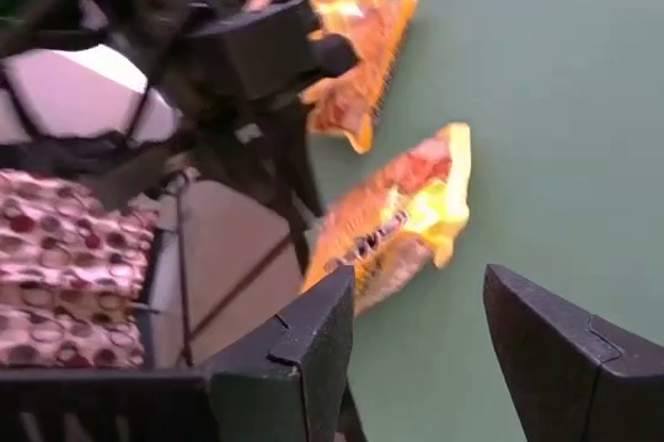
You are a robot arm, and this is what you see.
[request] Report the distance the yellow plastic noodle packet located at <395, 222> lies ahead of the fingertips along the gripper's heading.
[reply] 11.9 centimetres in the pointing direction.
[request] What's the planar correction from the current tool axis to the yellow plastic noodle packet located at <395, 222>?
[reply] You'd move 0.8 centimetres left and 2.6 centimetres down.
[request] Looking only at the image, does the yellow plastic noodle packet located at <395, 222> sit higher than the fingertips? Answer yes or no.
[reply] Yes.
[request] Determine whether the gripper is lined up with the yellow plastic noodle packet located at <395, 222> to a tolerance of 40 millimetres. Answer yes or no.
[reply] Yes
